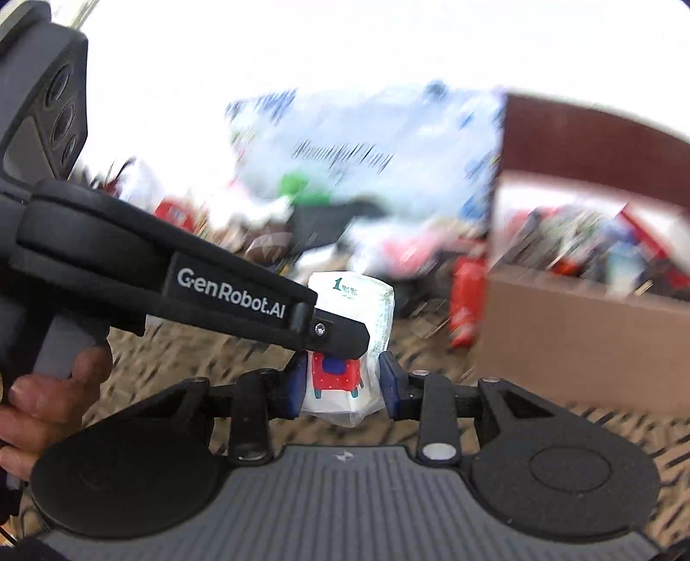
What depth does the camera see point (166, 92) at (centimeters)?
57.4 cm.
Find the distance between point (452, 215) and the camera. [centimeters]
44.7 cm.
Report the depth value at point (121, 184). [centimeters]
76.2 cm.
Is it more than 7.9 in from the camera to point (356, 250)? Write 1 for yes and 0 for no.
1
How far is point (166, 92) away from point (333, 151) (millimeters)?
483 mm.
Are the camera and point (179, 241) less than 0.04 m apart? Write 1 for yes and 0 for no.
0
